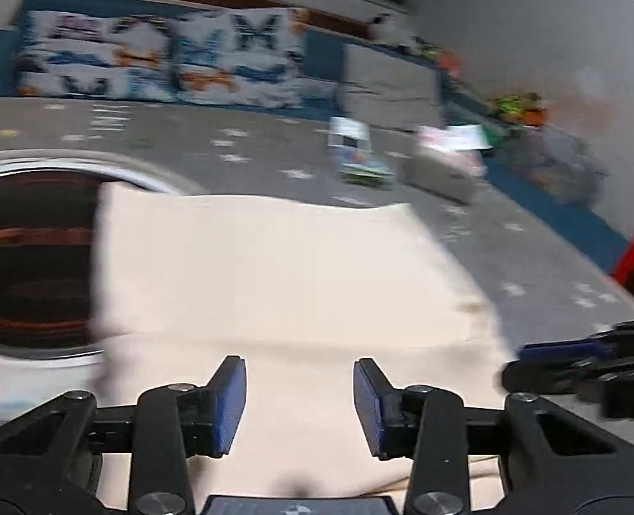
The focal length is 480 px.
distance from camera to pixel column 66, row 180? Maybe 14.9 in.
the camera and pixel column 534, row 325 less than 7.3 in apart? No
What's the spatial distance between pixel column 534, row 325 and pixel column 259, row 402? Estimated: 10.7 in.
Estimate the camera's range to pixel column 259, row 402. It's roughly 8.5 in from the lens.
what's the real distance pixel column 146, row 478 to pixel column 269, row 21 roughly 86.0 in
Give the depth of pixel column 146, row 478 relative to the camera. Pixel column 146, row 478 sits about 2.6 in away.
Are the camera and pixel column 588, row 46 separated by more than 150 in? No
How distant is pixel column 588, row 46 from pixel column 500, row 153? Around 30.3 in.
